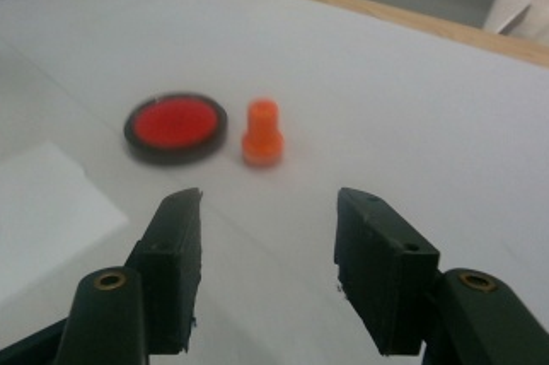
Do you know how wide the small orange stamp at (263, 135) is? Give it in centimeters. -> 2.3 centimeters
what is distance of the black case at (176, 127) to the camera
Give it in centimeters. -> 24.1 centimeters
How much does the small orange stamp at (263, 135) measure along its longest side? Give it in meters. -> 0.041 meters
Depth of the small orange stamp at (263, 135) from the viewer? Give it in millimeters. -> 218 millimeters
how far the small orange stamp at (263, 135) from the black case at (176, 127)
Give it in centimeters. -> 6.0 centimeters
